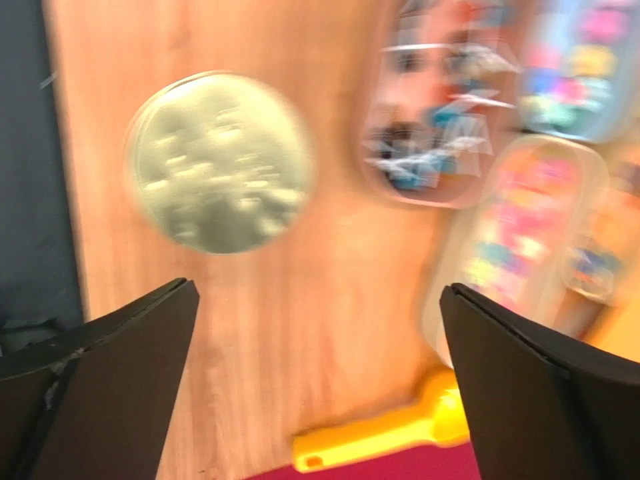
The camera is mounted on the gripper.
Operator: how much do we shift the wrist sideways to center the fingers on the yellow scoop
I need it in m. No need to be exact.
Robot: Estimate: 0.09 meters to the right.
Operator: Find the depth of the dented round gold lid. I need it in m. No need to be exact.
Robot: About 0.19 meters from the camera.
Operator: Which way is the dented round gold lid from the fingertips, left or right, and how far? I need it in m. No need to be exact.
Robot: My estimate is 0.04 meters to the left.
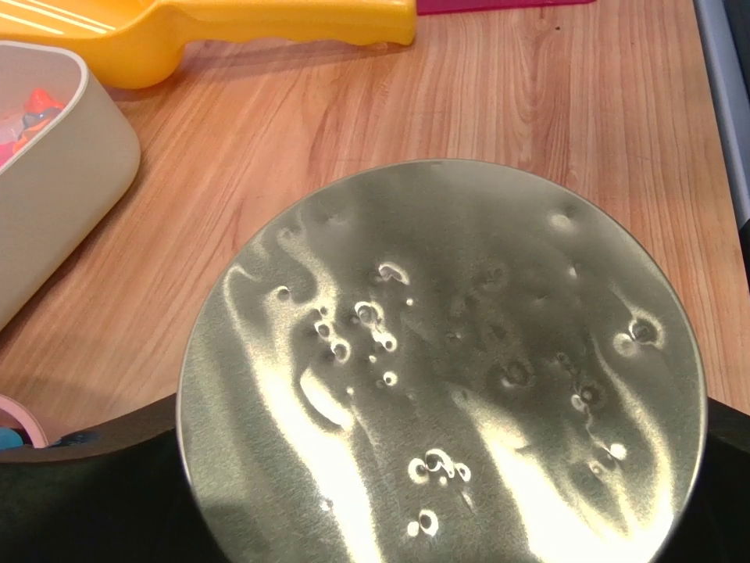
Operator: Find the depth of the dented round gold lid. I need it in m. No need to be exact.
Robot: About 0.07 meters from the camera.
